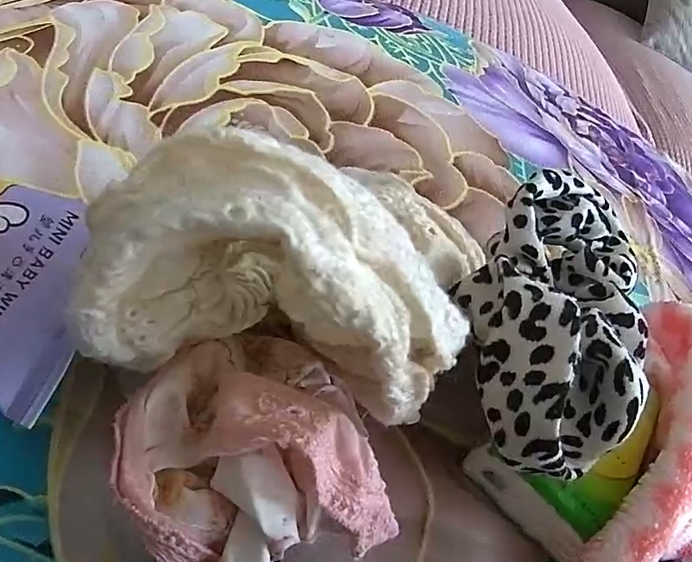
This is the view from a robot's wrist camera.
Depth-wise, which is further back, the surface at <226, 397> or the surface at <382, 63>?
The surface at <382, 63>.

What is the range offset of the surface at <414, 480> behind the surface at <253, 214>? A rough figure will do.
6 cm.

Could you estimate how far the surface at <102, 123> is from the camera? A rough figure will do.
17 cm.

what depth is the surface at <265, 338> at
A rough figure will do.
10 cm.

Depth estimate for the surface at <266, 14>, please. A rough figure will do.
26 cm.

Estimate the real-world distance between the surface at <226, 397> and the surface at <266, 14>. A rough figure will do.
23 cm.

